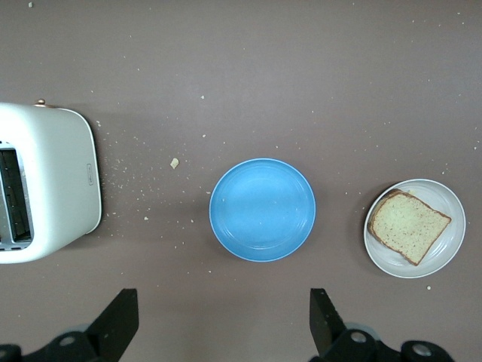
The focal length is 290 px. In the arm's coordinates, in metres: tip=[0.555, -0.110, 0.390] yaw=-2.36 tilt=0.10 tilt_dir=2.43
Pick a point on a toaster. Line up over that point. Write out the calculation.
Toaster: at (53, 188)
Spot straight below the gripper: (236, 179)
Gap right in the image ≈ -0.253 m
Gap up in the image ≈ 0.015 m (measured parallel to the ground, though from here the point appears below the landing spot)
Image right, in the arm's axes = (cos(yaw), sin(yaw)) = (cos(-2.36), sin(-2.36)) = (-0.710, -0.704)
Image up, in the arm's axes = (-sin(yaw), cos(yaw)) = (0.704, -0.710)
Move = gap right · image right + gap up · image up = -0.253 · (-0.710, -0.704) + 0.015 · (0.704, -0.710) = (0.190, 0.167) m
Target = tip + move = (0.555, -0.110) + (0.190, 0.167) = (0.745, 0.057) m
Length of the move = √(0.190² + 0.167²) = 0.253 m
Lined up before moving (within 0.02 m)? 0.253 ≥ 0.02, so no
